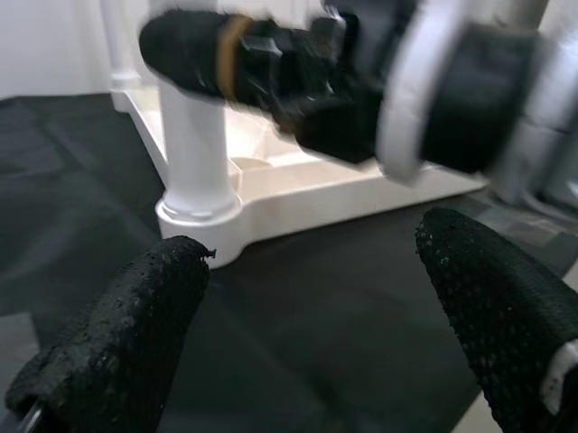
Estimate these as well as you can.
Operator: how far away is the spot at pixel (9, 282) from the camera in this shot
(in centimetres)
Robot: It's roughly 19.0 cm from the lens.
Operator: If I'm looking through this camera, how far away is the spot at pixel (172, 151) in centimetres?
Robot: The camera is 21.0 cm from the spot at pixel (172, 151).
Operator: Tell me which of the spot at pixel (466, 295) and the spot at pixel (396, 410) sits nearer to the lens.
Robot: the spot at pixel (466, 295)
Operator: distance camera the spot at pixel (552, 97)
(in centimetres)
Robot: Roughly 8.5 cm from the viewpoint.
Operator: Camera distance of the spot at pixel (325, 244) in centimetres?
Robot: The depth is 24.3 cm.
